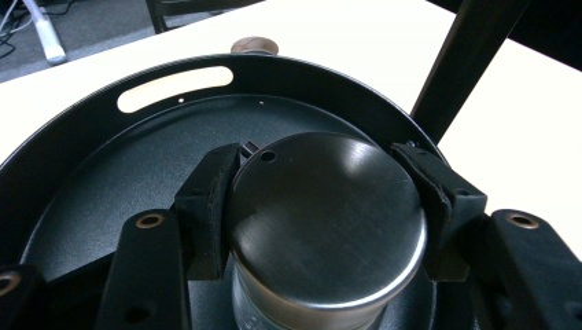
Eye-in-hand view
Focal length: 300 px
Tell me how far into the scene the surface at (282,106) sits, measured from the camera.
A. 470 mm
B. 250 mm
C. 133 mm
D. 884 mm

B

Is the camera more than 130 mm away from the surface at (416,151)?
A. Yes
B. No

B

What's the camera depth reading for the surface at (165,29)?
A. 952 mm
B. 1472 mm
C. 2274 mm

A

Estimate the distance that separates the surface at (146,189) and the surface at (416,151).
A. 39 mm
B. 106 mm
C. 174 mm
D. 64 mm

C

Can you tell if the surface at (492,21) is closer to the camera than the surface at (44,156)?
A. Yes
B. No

A

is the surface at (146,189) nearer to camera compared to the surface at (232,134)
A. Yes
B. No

A

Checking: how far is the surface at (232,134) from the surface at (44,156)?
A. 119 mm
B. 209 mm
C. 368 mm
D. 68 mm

A

